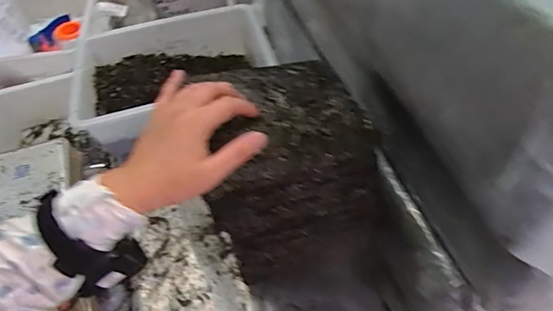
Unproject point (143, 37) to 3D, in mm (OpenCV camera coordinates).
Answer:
(-266, -237, 907)

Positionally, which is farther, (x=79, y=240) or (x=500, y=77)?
(x=79, y=240)

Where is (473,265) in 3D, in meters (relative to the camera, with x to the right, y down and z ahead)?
(0.201, 0.112, 0.462)

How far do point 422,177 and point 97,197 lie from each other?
35.9 cm

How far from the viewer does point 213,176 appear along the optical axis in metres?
0.42

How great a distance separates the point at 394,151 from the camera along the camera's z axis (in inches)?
21.72

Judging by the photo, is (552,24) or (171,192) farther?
(171,192)

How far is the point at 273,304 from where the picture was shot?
0.64 metres

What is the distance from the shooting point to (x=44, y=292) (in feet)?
1.30

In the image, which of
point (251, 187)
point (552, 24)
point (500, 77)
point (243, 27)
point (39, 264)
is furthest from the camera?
point (243, 27)

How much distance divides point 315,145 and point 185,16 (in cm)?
55.9

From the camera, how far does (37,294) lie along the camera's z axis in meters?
0.40

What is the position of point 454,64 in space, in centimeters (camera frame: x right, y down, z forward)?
(12.5, -6.4, 31.8)

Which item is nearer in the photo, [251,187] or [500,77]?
[500,77]

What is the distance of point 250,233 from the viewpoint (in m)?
0.55

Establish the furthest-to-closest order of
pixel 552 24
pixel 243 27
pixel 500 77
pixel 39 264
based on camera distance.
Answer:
1. pixel 243 27
2. pixel 39 264
3. pixel 500 77
4. pixel 552 24

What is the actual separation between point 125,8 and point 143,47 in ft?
2.12

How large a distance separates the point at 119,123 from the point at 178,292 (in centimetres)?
29.6

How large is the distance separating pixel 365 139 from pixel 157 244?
39.4 centimetres

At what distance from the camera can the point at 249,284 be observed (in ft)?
2.11

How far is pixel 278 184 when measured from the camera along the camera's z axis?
18.60 inches

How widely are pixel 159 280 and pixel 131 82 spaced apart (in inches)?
15.55

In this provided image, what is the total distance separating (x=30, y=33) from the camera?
130.7cm
